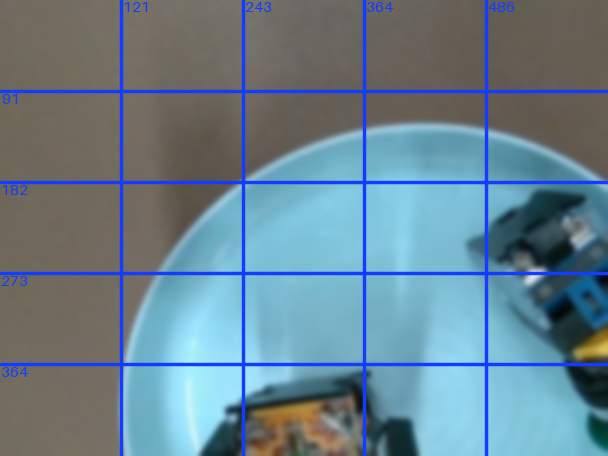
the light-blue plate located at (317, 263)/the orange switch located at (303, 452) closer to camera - the orange switch
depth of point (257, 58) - 175 mm
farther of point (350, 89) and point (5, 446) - point (5, 446)
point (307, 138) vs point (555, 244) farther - point (307, 138)
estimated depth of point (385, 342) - 183 mm
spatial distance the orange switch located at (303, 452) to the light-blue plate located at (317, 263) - 62 mm
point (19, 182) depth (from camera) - 187 mm
